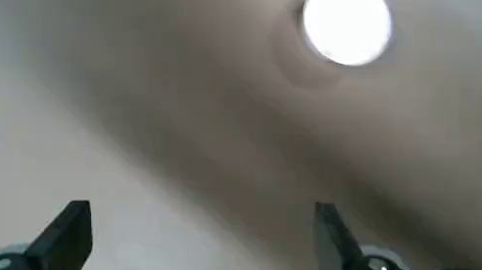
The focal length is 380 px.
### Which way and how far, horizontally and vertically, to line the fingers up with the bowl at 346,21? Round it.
right by 0.17 m, then up by 0.09 m

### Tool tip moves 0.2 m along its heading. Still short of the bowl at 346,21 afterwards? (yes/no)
yes

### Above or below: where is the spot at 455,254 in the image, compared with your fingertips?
below

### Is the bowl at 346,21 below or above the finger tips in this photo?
above

